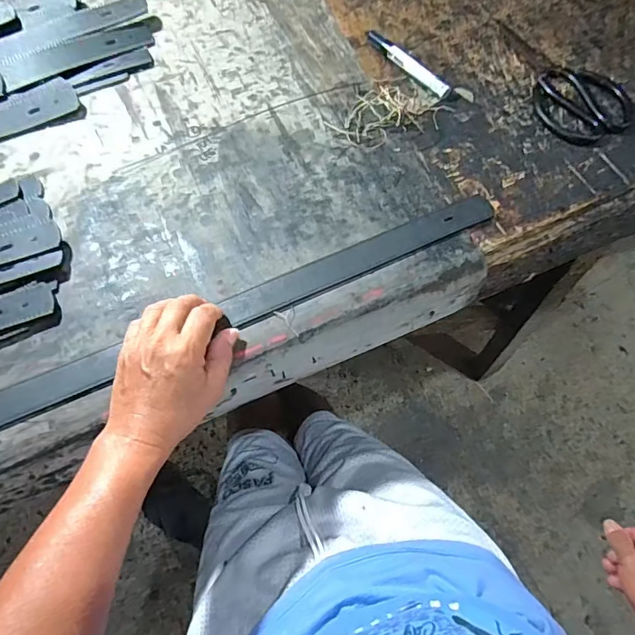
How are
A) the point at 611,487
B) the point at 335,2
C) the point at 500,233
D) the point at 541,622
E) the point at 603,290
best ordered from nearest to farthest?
the point at 541,622, the point at 500,233, the point at 335,2, the point at 611,487, the point at 603,290

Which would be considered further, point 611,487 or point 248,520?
point 611,487

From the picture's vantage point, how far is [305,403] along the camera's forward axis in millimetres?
895

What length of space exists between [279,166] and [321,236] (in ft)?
0.343

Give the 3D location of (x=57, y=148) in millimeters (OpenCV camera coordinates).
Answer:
(-294, -191, 527)

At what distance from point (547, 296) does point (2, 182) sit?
2.721 feet

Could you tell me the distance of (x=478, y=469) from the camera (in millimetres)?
1121

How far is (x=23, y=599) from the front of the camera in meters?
0.281

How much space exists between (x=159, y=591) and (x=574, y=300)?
1.260 metres

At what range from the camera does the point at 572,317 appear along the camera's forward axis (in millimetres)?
1272

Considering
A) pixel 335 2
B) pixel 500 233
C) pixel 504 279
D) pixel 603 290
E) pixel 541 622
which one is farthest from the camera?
pixel 603 290

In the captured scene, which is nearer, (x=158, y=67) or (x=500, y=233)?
(x=500, y=233)

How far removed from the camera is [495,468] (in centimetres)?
112.1

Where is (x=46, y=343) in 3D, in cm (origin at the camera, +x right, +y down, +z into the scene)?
(-25.3, 2.4, 43.3)

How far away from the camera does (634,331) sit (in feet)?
4.112

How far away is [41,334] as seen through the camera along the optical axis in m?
0.436

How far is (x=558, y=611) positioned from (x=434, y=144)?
102.1 cm

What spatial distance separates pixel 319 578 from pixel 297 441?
0.304 meters

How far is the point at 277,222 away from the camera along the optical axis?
0.490 m

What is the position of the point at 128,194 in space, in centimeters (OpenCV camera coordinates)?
(-20.5, -13.3, 50.3)

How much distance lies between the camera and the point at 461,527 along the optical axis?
47.0 centimetres

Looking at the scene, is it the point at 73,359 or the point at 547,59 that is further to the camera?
the point at 547,59

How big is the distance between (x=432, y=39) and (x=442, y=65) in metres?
0.048
